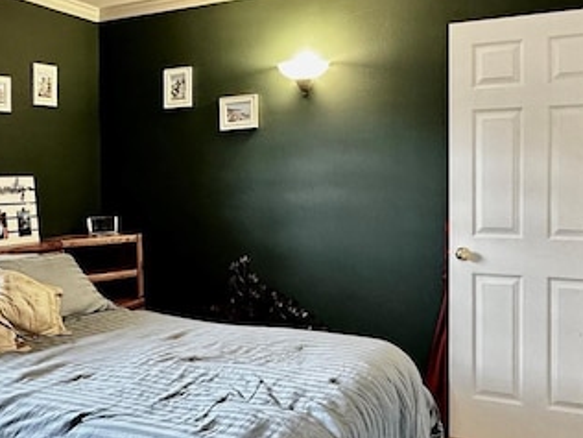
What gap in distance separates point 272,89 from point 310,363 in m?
2.06

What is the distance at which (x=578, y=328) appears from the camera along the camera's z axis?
3394mm

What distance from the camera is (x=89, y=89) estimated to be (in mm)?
4490

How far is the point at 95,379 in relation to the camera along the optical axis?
223cm

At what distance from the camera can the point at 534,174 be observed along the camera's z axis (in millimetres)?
3436

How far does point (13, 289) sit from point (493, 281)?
2.22m

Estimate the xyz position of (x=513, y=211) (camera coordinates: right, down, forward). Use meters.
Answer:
(1.03, -0.04, 3.48)

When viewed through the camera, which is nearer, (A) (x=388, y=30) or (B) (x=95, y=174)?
(A) (x=388, y=30)

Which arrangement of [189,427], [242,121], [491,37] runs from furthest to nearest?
[242,121], [491,37], [189,427]

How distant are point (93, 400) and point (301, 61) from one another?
7.84 ft

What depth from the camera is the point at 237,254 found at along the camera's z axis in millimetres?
4258

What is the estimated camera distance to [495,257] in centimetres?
352

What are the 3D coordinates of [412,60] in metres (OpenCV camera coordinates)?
(0.62, -0.83, 3.75)

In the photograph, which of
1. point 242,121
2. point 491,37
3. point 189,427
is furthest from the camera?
point 242,121

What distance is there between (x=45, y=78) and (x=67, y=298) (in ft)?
5.21

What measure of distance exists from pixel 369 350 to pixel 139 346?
0.86 m

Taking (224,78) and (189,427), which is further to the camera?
(224,78)

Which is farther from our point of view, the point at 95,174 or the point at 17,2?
the point at 95,174

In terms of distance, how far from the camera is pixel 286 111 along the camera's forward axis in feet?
13.4

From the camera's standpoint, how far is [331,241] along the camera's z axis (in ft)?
13.1

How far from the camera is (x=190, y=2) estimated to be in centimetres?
425

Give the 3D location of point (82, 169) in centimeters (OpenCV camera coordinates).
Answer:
(-136, -32, 444)

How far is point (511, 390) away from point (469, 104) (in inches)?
54.3
